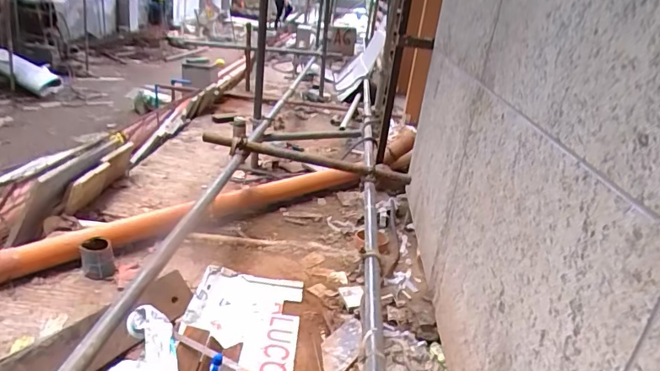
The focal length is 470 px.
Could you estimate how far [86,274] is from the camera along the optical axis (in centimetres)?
171.7

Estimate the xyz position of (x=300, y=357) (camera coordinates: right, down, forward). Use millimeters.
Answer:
(-96, 572, 1547)

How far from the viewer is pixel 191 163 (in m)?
2.80

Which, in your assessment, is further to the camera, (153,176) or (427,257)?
(153,176)

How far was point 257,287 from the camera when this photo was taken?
72.37 inches

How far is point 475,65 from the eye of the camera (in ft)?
5.11

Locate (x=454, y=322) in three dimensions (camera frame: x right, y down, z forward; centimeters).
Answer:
(38.4, 42.3, 144.0)

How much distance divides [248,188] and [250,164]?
1.190ft

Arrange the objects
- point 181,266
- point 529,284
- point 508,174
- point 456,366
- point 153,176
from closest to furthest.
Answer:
point 529,284 → point 508,174 → point 456,366 → point 181,266 → point 153,176

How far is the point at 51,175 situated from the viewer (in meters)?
1.98

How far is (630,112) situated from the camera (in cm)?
68.3

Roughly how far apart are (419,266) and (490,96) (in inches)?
40.85

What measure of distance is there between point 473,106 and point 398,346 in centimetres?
81.8

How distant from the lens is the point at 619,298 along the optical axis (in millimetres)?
654

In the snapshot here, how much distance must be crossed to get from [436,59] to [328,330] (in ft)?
4.37

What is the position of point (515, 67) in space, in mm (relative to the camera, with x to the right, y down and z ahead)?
(465, -295, 1172)

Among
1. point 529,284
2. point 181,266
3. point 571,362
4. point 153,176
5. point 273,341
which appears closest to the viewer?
point 571,362

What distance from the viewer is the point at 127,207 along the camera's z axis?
2256 millimetres

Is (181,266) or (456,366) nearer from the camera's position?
(456,366)

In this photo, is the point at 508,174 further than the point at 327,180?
No

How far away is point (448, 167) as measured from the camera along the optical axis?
178.1 cm

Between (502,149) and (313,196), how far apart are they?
1.50 m

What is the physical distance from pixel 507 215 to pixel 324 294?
3.075ft
